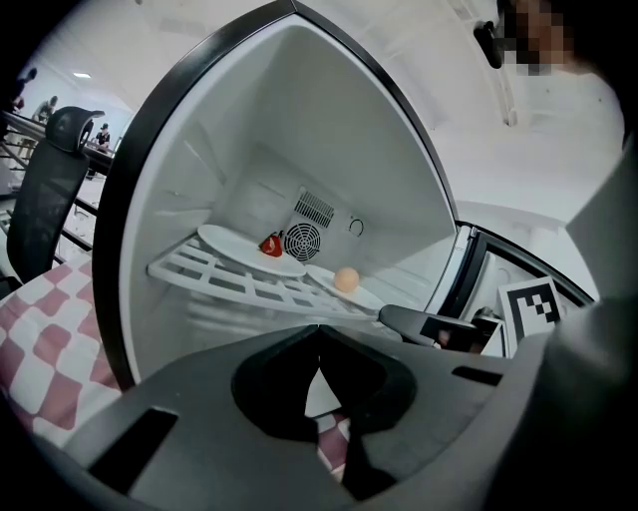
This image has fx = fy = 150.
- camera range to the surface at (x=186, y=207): 94 millimeters
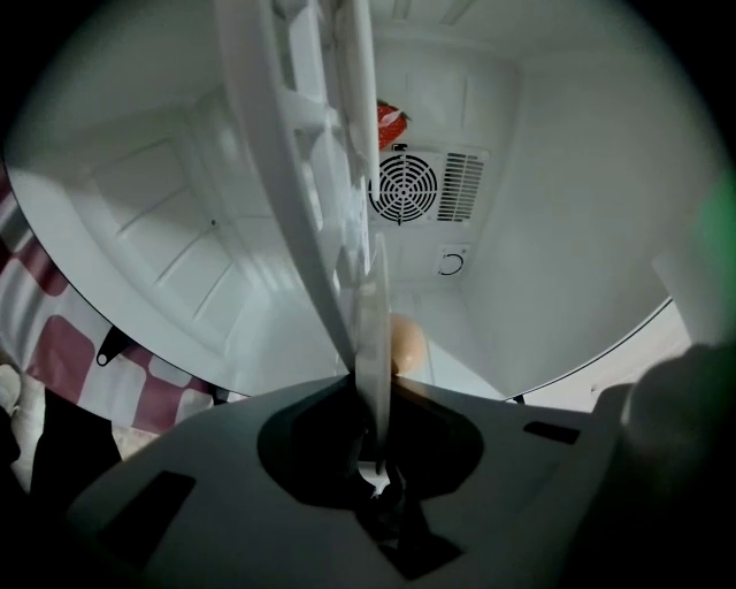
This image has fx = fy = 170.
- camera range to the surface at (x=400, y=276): 294 millimeters
